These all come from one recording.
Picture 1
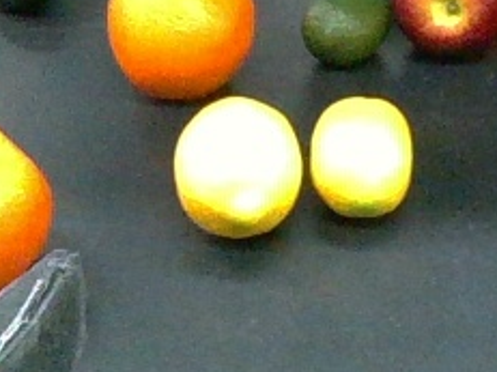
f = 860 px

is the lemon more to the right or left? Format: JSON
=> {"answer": "right"}
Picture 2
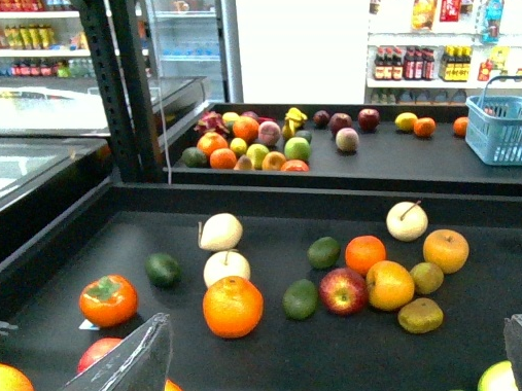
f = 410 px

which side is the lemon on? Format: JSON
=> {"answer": "right"}
